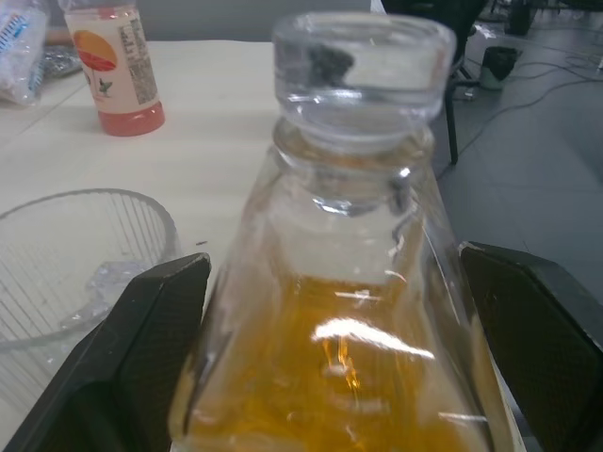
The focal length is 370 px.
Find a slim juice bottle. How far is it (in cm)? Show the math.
Pixel: (122, 68)
Opposite edges: (84, 73), (148, 54)
Span in pixels = √((148 − 84)² + (73 − 54)²) = 67 px
True span ≈ 6.0 cm
Depth = focal length × true span / span in pixels = 370 × 6.0 / 67 = 33.1 cm
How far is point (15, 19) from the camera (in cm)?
41.3
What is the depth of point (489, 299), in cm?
8.2
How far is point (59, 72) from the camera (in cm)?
48.1
